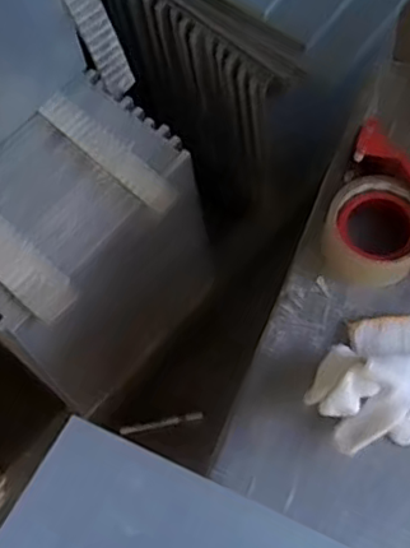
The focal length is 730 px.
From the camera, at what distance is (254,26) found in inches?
36.41

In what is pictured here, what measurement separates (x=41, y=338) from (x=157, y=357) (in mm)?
327

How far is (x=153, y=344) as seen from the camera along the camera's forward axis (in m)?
1.090

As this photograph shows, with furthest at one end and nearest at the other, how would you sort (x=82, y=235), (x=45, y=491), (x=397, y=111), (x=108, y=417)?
(x=108, y=417) > (x=82, y=235) > (x=397, y=111) > (x=45, y=491)

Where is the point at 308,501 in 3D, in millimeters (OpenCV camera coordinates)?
(86, 188, 598)

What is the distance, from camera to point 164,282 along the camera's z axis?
3.326 ft

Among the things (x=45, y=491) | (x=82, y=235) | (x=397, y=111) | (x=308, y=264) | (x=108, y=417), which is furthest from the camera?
(x=108, y=417)

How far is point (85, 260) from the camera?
0.837 metres

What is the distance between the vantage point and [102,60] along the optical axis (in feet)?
2.513

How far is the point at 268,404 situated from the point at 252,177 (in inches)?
22.27

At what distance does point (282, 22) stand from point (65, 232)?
1.235 feet

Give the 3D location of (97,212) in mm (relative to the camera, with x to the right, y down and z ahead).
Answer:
(-128, -73, 860)

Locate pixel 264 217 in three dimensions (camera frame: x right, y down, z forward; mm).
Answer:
(92, -89, 1152)

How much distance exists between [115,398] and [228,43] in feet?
1.725

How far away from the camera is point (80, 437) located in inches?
22.12

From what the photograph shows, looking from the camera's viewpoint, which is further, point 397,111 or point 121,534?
point 397,111

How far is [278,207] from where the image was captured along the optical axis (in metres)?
1.136

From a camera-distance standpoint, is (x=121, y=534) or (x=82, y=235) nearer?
(x=121, y=534)

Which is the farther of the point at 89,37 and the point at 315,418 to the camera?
the point at 89,37

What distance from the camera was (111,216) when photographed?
85.8cm

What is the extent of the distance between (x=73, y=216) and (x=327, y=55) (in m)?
0.374

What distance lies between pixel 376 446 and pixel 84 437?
0.245m

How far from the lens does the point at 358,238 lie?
68.3 centimetres
